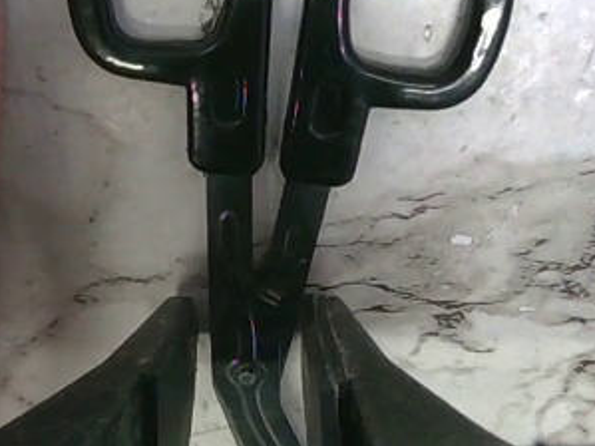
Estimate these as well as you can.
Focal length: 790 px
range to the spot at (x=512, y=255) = 14.3 centimetres
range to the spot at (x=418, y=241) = 14.2 centimetres
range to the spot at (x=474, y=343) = 15.4 centimetres
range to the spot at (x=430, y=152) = 13.3 centimetres
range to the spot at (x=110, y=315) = 15.2 centimetres
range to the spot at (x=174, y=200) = 13.9 centimetres
